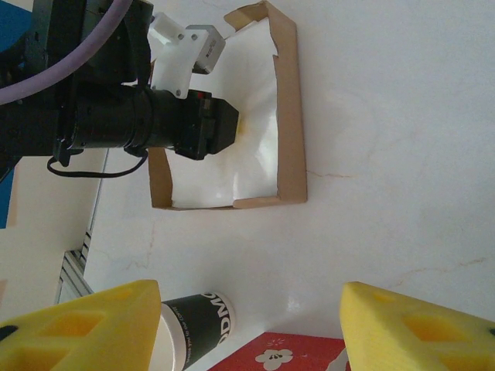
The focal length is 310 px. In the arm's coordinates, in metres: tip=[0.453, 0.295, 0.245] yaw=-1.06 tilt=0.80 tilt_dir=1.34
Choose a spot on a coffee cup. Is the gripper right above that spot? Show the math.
Coffee cup: pixel (189, 336)
Spot straight below the gripper: (401, 231)
Gap right in the image ≈ -0.191 m
Gap up in the image ≈ -0.119 m
Image right, in the arm's axes = (cos(yaw), sin(yaw)) = (cos(-1.06), sin(-1.06)) = (0.489, -0.872)
Image up, in the arm's axes = (-sin(yaw), cos(yaw)) = (0.872, 0.489)
Move = gap right * image right + gap up * image up = -0.191 * (0.489, -0.872) + (-0.119) * (0.872, 0.489) = (-0.197, 0.108) m
New position = tip + move = (0.453, 0.295) + (-0.197, 0.108) = (0.256, 0.403) m
Length of the move = sqrt((-0.197)^2 + 0.108^2) = 0.225 m
Lined up (within 0.02 m)? 0.225 >= 0.02, so no
